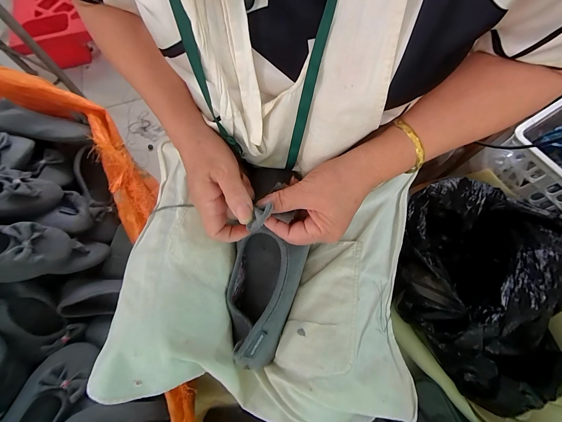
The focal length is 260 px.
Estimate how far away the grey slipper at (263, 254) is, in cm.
30.5
